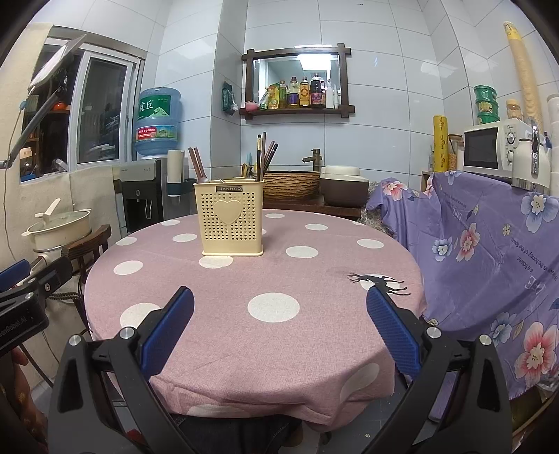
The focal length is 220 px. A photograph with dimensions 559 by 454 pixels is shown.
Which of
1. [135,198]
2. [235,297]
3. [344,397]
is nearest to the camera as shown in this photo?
[344,397]

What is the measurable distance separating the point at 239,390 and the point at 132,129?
4.750ft

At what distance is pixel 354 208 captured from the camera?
94.1cm

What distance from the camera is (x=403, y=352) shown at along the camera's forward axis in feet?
0.208

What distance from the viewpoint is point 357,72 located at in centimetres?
111.5

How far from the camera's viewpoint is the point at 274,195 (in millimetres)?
1074

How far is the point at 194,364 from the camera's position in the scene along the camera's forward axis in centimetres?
17.8

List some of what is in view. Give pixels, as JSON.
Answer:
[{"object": "dark wood-framed wall mirror", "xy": [297, 66]}]

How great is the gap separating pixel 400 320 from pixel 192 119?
1.322 metres

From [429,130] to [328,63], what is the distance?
836 millimetres

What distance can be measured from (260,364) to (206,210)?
0.314m

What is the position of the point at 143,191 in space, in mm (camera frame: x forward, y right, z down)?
(945, -700, -182)

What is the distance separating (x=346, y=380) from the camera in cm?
17.4

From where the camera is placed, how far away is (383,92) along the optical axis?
1117 mm

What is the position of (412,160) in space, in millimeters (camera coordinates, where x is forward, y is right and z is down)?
(1204, 897, -446)

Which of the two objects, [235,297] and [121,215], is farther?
[121,215]

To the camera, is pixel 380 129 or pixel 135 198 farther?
pixel 380 129

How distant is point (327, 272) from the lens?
38.0cm
